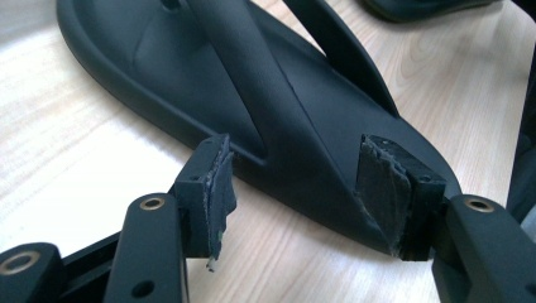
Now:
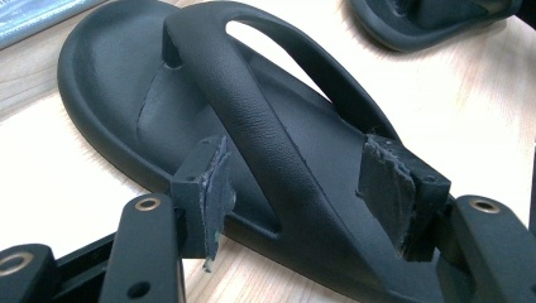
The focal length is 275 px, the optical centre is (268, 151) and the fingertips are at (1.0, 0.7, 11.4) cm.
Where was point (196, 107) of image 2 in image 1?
[194, 47]
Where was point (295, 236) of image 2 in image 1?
[286, 168]
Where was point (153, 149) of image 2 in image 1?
[149, 79]
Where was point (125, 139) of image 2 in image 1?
[123, 68]
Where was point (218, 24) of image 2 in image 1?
out of view
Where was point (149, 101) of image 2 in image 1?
[147, 38]
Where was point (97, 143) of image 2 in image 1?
[95, 70]
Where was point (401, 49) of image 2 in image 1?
[396, 19]
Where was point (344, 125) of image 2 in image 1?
[338, 77]
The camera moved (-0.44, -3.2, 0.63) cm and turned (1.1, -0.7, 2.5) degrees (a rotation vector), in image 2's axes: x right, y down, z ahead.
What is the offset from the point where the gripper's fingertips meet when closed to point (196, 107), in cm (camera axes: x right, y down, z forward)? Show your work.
Match in image 1: (194, 47)
Lens distortion: small
With the camera's turn undone = (194, 47) rotated by (-1.1, 0.7, -2.5) degrees = (194, 57)
Shift in y = 57 - 107 = -50 px
Pixels from centre = 57 - 151 = -94 px
Depth = (focal length × move down - pixels from centre × move ahead) / shift = (275 × (-3.2) - (-94) × 0.63) / (-50) = (-880 - (-59.22)) / (-50) = -820.78 / (-50) = 16.4 cm
Right of the camera = (x - centre x) × depth / focal length = (196 - 268) × 16.4 / 275 = -4.3 cm
Down from the camera = (y - centre y) × depth / focal length = (107 - 151) × 16.4 / 275 = -2.6 cm
Offset = (right, down, depth) - fingertips = (-4.3, -2.6, 16.4) - (1.0, 0.7, 11.4) = (-5.3, -3.3, 5.0) cm
Between the fingers? no
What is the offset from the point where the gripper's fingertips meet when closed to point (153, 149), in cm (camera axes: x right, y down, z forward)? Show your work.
Match in image 1: (149, 79)
Lens distortion: small
With the camera's turn undone = (149, 79) rotated by (-1.1, 0.7, -2.5) degrees = (151, 90)
Shift in y = 90 - 149 = -59 px
Pixels from centre = 90 - 151 = -61 px
Depth = (focal length × move down - pixels from centre × move ahead) / shift = (275 × (-3.2) - (-61) × 0.63) / (-59) = (-880 - (-38.43)) / (-59) = -841.57 / (-59) = 14.3 cm
Right of the camera = (x - centre x) × depth / focal length = (153 - 268) × 14.3 / 275 = -6.0 cm
Down from the camera = (y - centre y) × depth / focal length = (149 - 151) × 14.3 / 275 = -0.1 cm
Offset = (right, down, depth) - fingertips = (-6.0, -0.1, 14.3) - (1.0, 0.7, 11.4) = (-7.0, -0.8, 2.9) cm
Between the fingers? no
